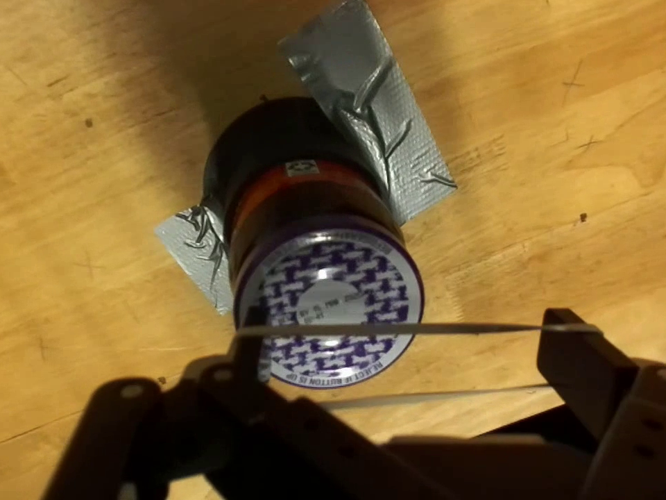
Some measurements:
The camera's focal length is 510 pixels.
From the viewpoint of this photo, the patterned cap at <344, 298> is 0.179 m away.
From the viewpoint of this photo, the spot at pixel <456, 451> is 0.094 m away.
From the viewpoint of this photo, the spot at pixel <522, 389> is 0.370 m away.
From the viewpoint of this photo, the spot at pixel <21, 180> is 0.267 m away.
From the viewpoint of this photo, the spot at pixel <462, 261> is 0.323 m away.
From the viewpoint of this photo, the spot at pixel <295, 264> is 0.170 m away.
